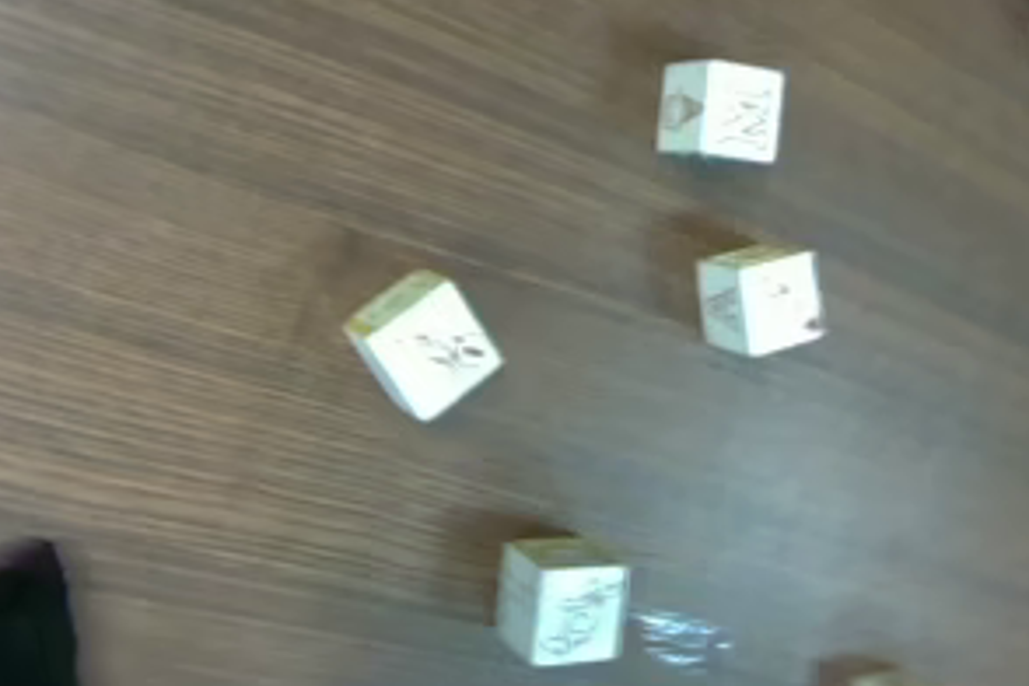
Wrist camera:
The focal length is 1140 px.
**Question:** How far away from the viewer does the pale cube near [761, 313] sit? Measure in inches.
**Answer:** Approximately 14.8 inches

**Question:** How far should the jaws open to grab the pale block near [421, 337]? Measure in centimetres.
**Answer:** Approximately 3.1 centimetres

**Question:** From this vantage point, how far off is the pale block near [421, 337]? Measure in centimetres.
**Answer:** Approximately 32.3 centimetres

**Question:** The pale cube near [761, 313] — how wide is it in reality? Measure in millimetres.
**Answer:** Approximately 41 millimetres

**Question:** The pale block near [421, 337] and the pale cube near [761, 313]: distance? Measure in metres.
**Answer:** Approximately 0.117 metres

